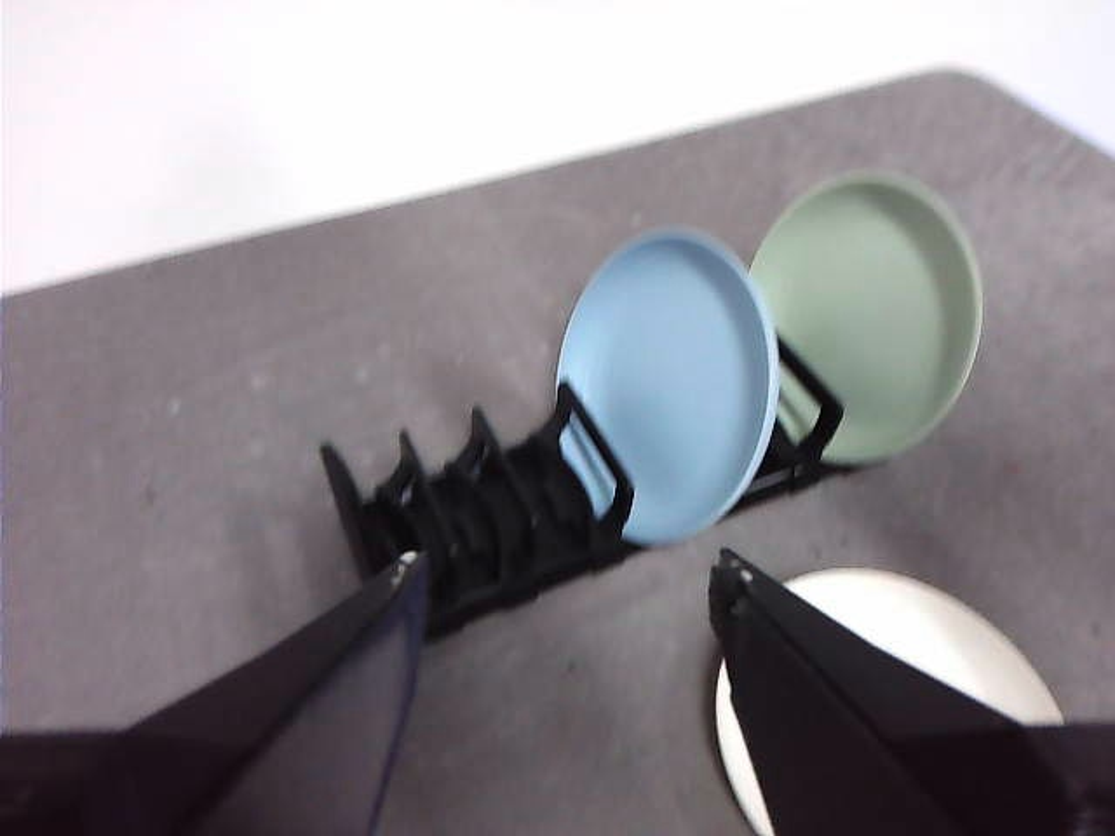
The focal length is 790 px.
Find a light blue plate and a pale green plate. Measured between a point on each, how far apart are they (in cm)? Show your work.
Light blue plate: at (671, 389), depth ≈ 54.1 cm
Pale green plate: at (871, 314), depth ≈ 57.1 cm
Difference in the image plane ≈ 15.7 cm
Depth difference = 57.1 − 54.1 = 3.0 cm
Straight-line distance = √(difference in the image plane² + depth difference²) = √(15.7² + 3.0²) = 16.0 cm
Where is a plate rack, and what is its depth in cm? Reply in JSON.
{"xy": [507, 512], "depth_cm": 55.2}
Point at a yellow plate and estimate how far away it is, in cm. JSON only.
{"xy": [906, 633], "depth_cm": 51.5}
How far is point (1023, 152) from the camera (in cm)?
93.6
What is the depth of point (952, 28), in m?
1.015
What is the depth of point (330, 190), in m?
0.790
